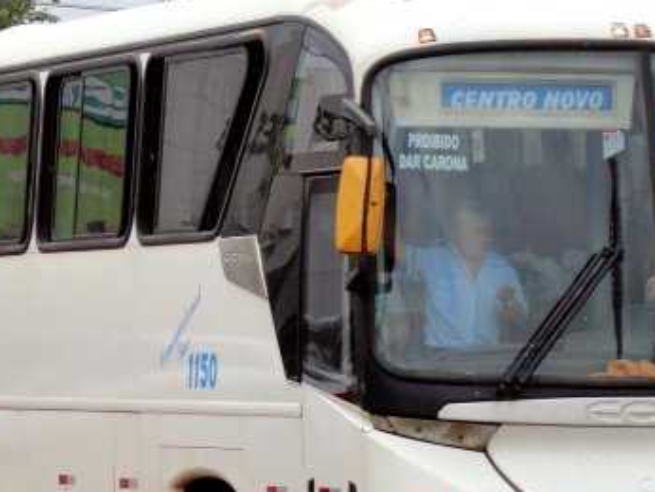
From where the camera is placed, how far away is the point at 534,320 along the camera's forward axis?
37.4ft

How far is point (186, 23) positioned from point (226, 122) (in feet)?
2.65

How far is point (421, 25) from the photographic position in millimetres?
11775

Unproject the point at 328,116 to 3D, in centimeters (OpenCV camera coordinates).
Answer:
(0, -55, 1190)

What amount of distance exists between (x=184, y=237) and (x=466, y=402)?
95.7 inches

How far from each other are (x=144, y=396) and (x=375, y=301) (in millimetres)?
2473

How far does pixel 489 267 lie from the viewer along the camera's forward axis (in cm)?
1148

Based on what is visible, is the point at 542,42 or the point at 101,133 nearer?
the point at 542,42

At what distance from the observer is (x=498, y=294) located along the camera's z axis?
1145 cm

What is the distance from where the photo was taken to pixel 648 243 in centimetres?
1157

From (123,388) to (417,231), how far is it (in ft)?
9.23

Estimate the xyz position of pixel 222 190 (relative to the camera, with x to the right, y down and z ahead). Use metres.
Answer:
(-0.48, -0.26, 12.94)

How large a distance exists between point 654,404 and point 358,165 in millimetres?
1568

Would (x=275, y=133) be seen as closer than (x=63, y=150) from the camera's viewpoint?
Yes

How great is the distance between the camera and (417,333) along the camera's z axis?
11.4 meters

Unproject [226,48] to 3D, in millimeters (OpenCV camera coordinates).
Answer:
(-471, -921, 13148)

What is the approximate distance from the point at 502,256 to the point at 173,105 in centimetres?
266

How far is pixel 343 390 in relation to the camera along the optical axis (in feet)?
38.0

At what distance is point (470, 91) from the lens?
1169 centimetres

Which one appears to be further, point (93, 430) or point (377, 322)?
point (93, 430)

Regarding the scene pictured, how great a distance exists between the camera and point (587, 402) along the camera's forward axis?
11.3 m
